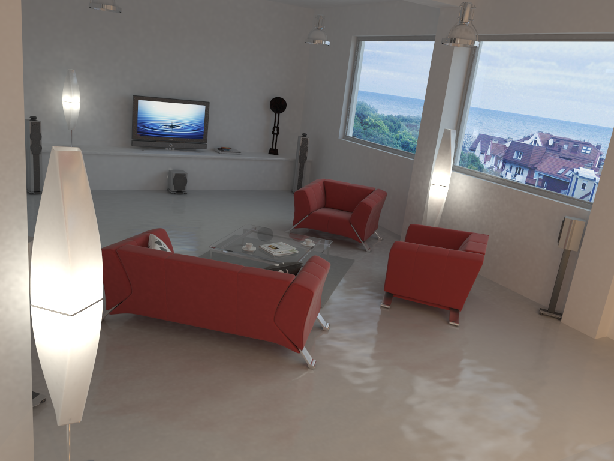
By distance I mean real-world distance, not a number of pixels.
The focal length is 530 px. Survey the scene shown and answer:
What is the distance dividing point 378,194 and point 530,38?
2781mm

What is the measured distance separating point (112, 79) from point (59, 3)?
135 centimetres

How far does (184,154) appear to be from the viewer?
944 cm

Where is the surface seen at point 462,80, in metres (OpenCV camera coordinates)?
(2.11, -2.03, 7.21)

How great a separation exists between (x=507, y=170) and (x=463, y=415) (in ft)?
12.5

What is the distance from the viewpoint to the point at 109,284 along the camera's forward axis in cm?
434

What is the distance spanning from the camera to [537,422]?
12.7ft

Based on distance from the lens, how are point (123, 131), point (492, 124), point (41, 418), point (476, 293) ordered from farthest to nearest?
point (123, 131), point (492, 124), point (476, 293), point (41, 418)

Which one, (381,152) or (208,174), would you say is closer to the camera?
(381,152)

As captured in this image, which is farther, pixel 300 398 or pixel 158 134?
pixel 158 134

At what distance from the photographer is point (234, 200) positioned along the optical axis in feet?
30.6

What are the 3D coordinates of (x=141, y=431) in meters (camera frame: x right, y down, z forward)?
(-1.02, 1.24, 3.28)

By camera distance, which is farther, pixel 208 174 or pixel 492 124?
pixel 208 174

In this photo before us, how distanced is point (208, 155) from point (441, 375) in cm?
653

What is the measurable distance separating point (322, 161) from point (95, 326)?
810cm

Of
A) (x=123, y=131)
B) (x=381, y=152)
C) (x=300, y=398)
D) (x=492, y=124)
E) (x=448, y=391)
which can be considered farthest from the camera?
(x=123, y=131)

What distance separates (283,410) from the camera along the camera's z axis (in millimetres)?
3650

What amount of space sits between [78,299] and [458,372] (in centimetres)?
318

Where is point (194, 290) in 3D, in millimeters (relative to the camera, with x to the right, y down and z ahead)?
(-883, 474, 4178)

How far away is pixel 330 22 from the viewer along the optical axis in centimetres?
995

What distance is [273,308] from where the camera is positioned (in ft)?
13.4

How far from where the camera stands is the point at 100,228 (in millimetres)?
6976

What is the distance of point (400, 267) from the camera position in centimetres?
550
